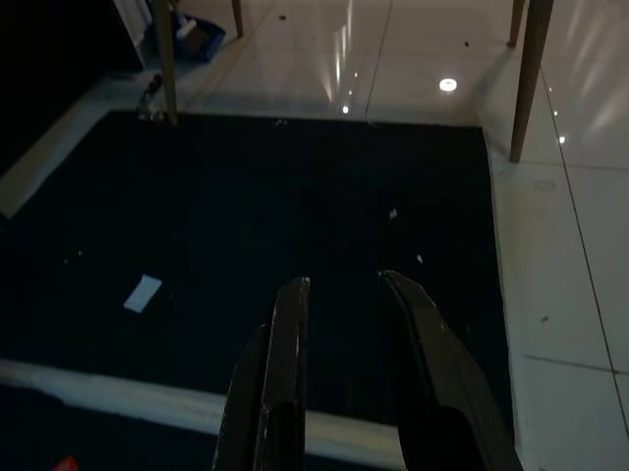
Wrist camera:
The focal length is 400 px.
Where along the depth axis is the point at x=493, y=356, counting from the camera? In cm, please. About 75.4 cm.
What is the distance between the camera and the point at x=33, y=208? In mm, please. About 1143 mm.
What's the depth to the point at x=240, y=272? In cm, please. About 92.4 cm.
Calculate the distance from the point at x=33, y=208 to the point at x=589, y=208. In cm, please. About 144.8 cm.
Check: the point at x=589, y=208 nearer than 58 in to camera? Yep.
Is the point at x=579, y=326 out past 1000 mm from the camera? Nope.
